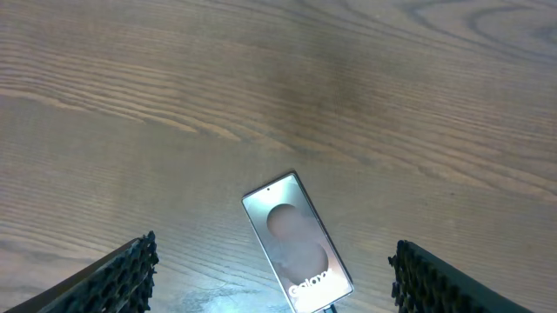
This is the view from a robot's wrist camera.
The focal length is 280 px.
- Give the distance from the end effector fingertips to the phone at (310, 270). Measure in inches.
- It's 11.1 inches.
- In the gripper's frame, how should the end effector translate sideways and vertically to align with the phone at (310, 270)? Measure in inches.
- Shift 1.5 inches right and 8.3 inches down.
